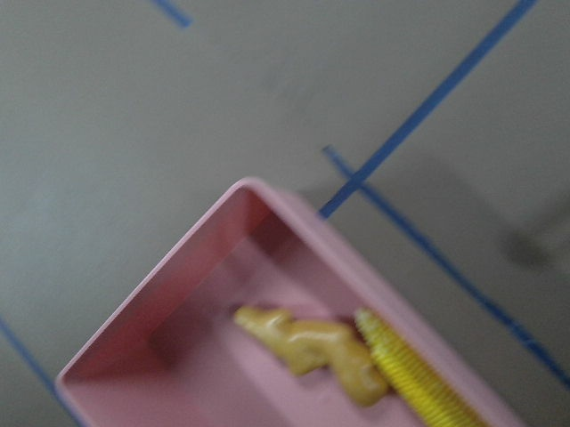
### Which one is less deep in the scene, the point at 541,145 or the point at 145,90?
The point at 541,145.

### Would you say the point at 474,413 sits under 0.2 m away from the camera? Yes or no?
No.

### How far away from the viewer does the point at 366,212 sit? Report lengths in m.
About 0.343 m.

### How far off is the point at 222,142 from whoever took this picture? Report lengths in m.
About 0.374 m.

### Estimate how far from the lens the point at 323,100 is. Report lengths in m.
About 0.345 m.

